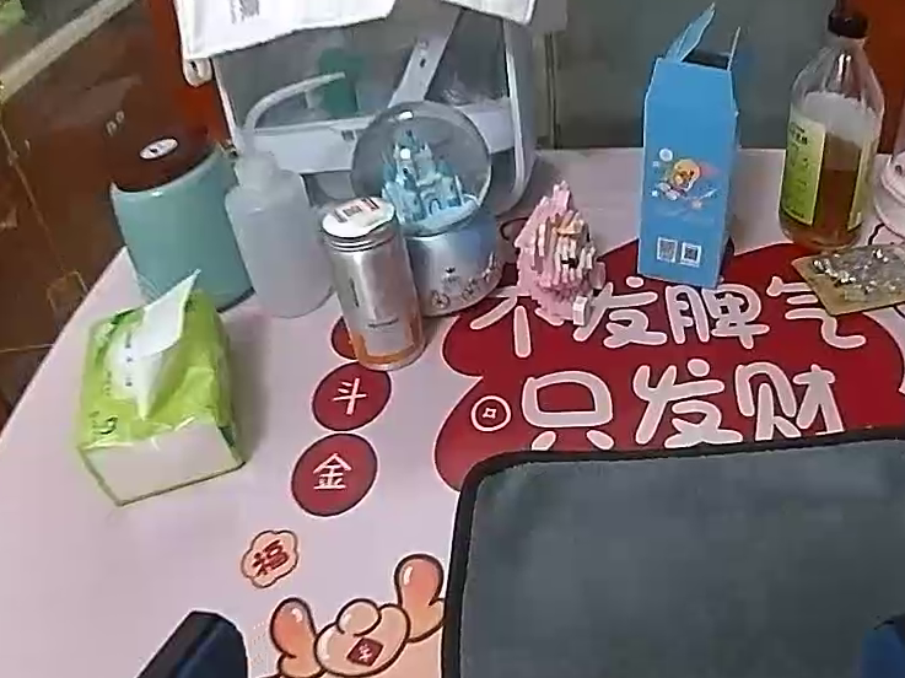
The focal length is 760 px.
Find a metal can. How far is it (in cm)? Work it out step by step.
Location: (373, 290)
Edge pixels: (336, 292), (412, 273)
Span in the image = √((412 − 336)² + (292 − 273)²) = 78 px
Actual span ≈ 5.1 cm
Depth = focal length × actual span / span in the image = 760 × 5.1 / 78 = 49.7 cm
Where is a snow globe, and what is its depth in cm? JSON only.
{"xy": [426, 204], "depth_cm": 51.3}
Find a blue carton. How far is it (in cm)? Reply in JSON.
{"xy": [685, 167], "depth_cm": 49.5}
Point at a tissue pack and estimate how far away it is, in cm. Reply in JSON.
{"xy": [157, 387], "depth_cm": 42.4}
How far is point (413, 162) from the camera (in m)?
0.492
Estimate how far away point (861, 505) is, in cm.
40.7
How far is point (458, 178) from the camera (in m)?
0.510
